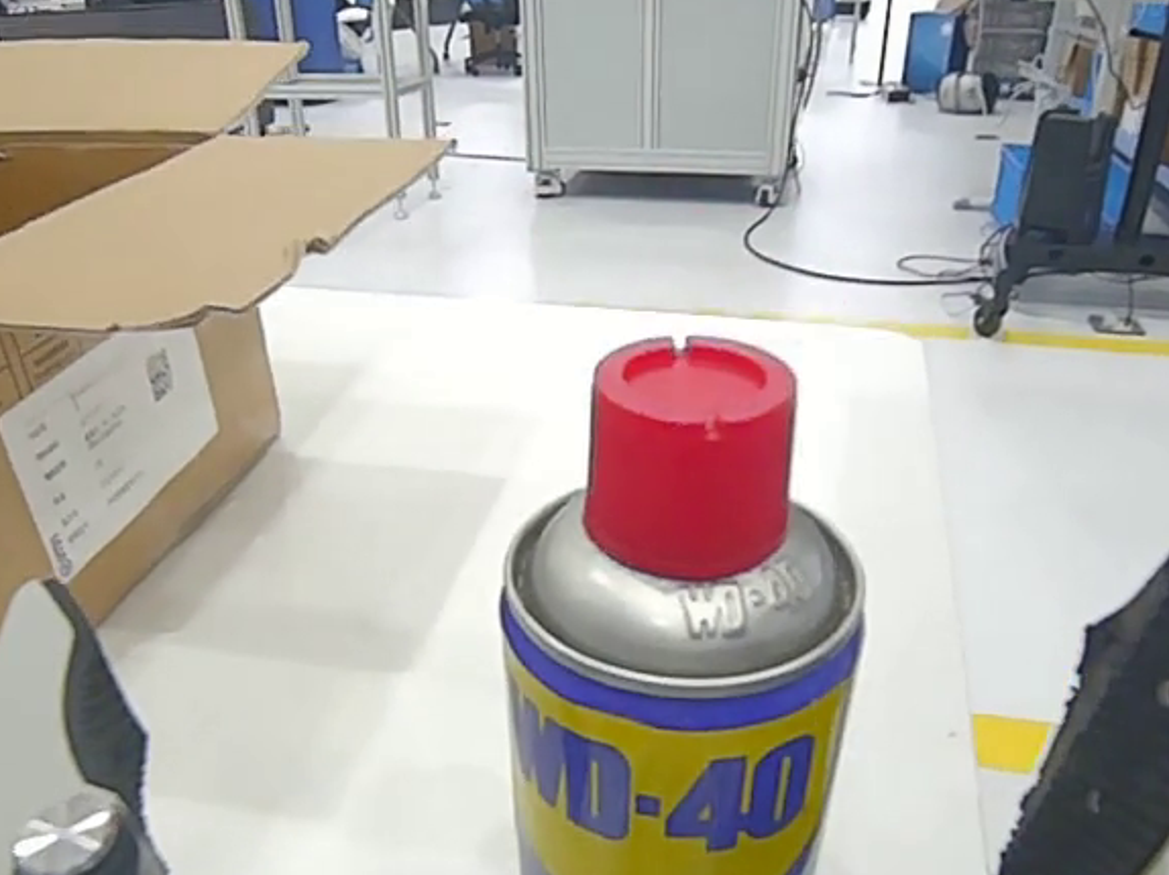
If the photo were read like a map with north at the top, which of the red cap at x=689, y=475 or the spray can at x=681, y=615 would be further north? The red cap.
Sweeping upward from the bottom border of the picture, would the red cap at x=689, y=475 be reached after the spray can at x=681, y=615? Yes.
